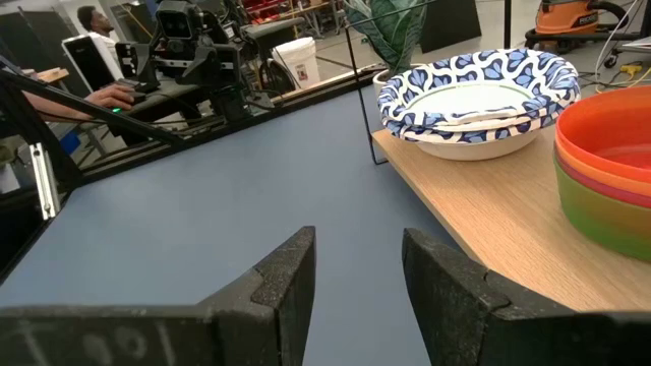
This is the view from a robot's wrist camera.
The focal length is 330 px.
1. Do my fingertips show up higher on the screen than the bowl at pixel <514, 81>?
no
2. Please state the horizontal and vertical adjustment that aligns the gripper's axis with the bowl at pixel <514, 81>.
right: 183 mm; up: 37 mm
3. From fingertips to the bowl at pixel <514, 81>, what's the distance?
321 mm
